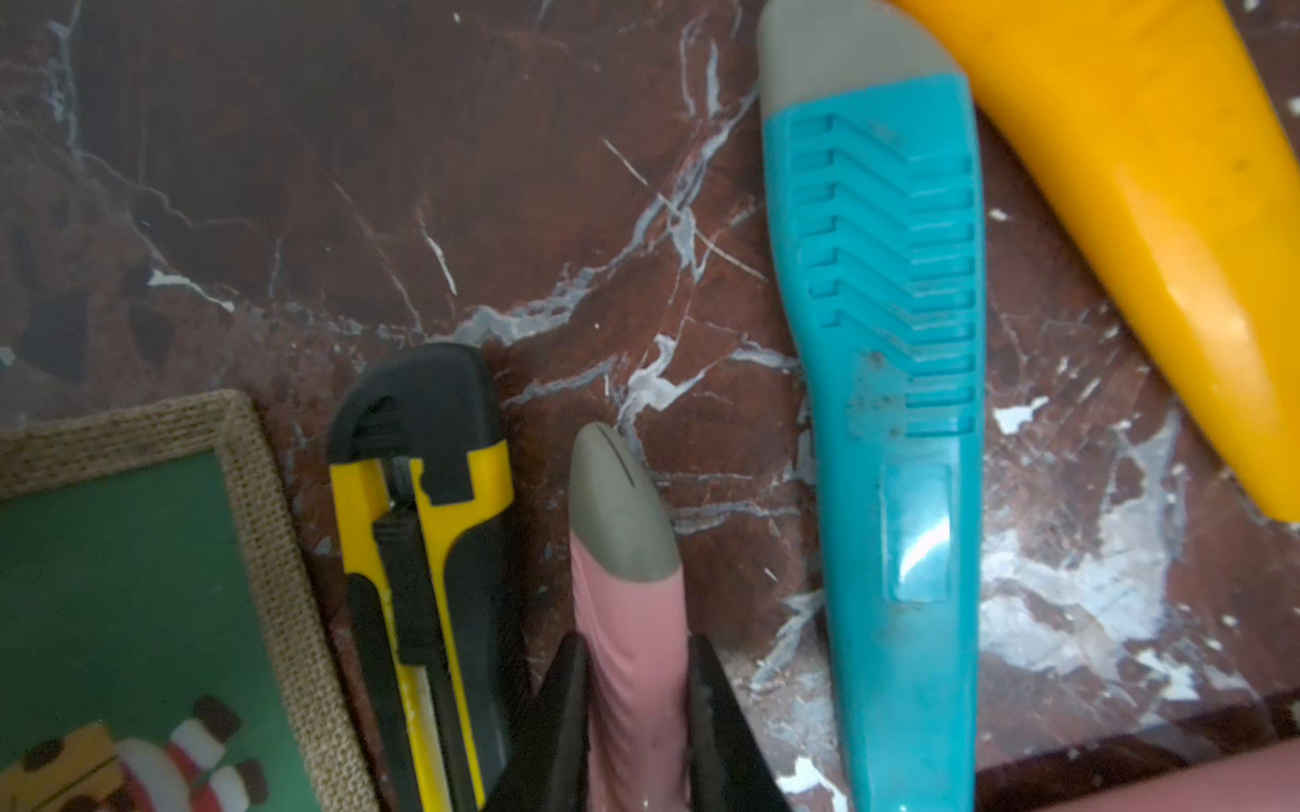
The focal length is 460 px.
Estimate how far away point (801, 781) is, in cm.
10.6
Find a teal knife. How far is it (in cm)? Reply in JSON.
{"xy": [887, 352], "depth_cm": 7.9}
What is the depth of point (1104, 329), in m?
0.085
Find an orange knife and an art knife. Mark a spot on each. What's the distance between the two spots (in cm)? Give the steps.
Orange knife: pixel (1154, 211), depth: about 7.2 cm
Art knife: pixel (625, 598), depth: about 8.4 cm
Difference in the image plane: about 10.5 cm
Depth difference = 8.4 - 7.2 = 1.2 cm
Total distance = sqrt(difference in the image plane^2 + depth difference^2) = sqrt(10.5^2 + 1.2^2) = 10.6 cm
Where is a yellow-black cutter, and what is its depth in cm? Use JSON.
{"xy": [422, 533], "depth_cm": 9.6}
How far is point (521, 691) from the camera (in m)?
0.106
